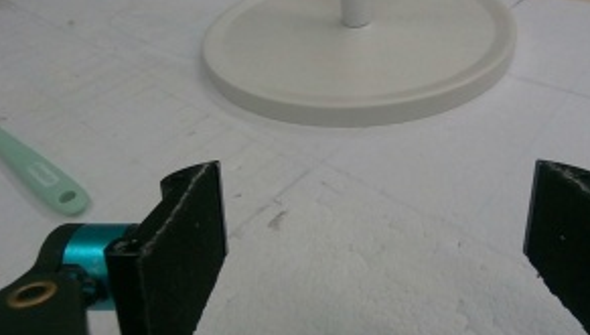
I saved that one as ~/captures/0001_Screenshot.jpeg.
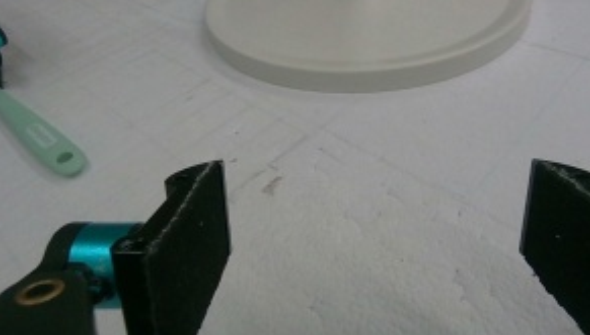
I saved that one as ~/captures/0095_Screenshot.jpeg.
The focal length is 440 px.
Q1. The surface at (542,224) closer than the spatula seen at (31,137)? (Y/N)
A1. Y

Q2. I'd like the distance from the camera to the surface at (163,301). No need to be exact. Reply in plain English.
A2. Looks like 7 cm.

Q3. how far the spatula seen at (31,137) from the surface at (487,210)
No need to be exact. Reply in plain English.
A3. My estimate is 21 cm.

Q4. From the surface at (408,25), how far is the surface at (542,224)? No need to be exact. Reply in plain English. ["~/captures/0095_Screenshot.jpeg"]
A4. About 17 cm, straight-line.

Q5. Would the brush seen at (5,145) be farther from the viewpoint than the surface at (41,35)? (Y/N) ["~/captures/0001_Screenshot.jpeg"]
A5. N

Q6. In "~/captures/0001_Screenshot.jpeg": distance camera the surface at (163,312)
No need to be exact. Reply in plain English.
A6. 7 cm from the camera.

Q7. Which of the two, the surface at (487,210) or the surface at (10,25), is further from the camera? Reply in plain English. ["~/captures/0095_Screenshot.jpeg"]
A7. Farther: the surface at (10,25)

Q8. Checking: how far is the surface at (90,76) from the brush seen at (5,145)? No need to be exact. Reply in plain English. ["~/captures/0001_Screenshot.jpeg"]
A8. Estimated: 8 cm.

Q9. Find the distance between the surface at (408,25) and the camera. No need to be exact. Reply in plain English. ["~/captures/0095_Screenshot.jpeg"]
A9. The depth is 24 cm.

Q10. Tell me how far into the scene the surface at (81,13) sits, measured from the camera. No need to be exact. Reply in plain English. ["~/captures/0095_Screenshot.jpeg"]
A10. The surface at (81,13) sits about 34 cm away.

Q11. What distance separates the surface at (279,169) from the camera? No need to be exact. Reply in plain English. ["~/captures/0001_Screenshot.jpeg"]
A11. Approximately 21 cm.

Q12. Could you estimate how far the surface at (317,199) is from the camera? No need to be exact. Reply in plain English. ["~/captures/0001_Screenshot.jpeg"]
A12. Looks like 19 cm.

